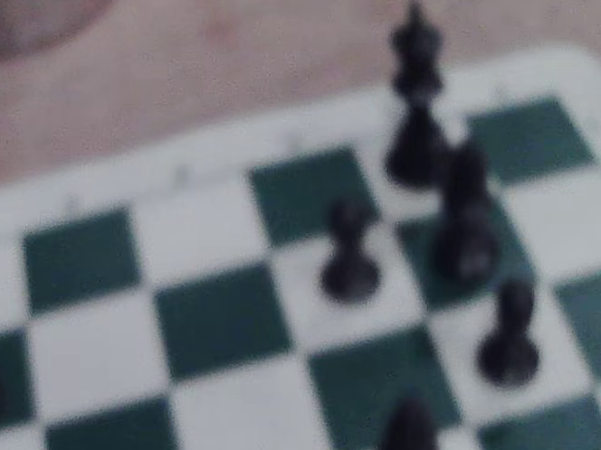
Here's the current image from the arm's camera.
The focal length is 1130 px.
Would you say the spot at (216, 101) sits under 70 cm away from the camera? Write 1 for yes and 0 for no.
1

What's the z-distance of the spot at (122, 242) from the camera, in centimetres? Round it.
32 cm

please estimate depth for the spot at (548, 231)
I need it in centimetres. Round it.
31 cm

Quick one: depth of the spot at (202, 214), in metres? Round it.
0.33 m

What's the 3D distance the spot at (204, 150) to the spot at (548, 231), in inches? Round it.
4 in

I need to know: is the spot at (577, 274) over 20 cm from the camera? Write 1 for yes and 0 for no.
1

